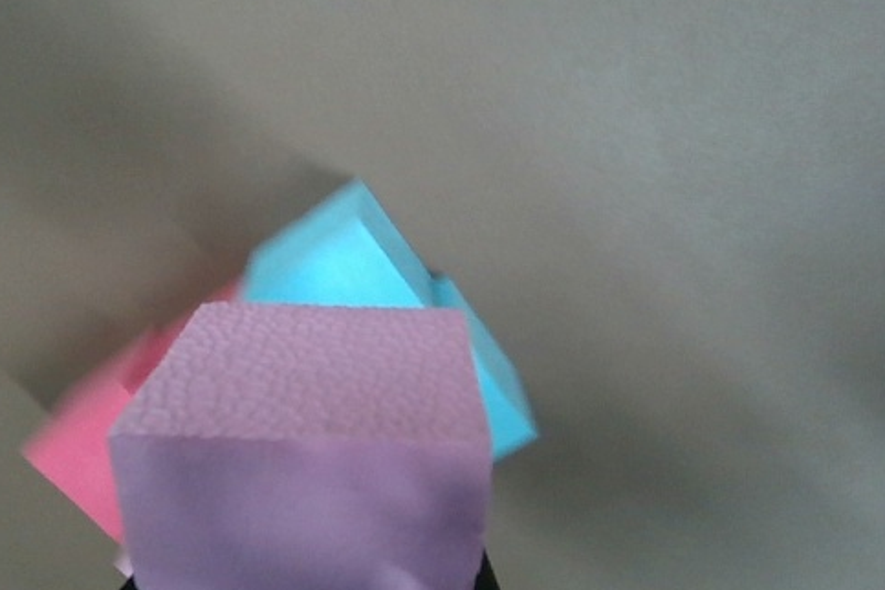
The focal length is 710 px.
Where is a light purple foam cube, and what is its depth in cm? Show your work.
Pixel: (301, 455)
Endpoints: (122, 514), (483, 525)
Apparent size = sqrt((483 - 122)^2 + (525 - 514)^2) = 361 px
Real size ≈ 5.7 cm
Depth = focal length * real size / apparent size = 710 * 5.7 / 361 = 11.2 cm
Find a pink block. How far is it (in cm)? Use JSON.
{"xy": [70, 447], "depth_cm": 30.3}
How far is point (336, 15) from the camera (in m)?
0.29
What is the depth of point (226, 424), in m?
0.11
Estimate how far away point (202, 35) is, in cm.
29.1
